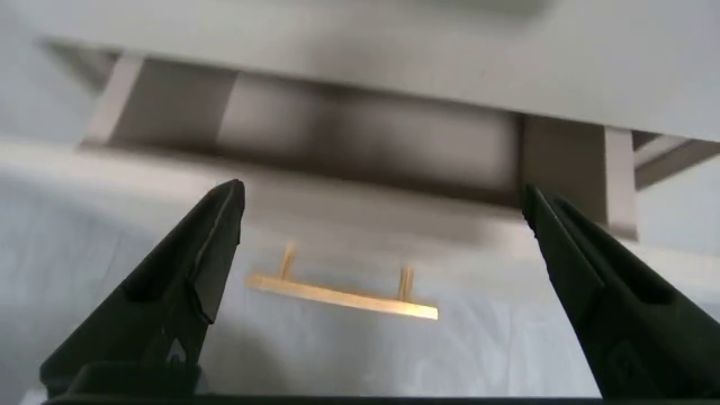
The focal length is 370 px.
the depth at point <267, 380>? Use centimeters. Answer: 64.6 cm
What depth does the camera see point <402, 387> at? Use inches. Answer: 25.4 in
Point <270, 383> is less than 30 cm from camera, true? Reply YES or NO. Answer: NO
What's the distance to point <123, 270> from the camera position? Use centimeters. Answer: 69.5 cm
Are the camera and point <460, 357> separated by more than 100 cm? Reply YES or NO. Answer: NO
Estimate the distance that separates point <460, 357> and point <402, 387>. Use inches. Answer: 4.7 in
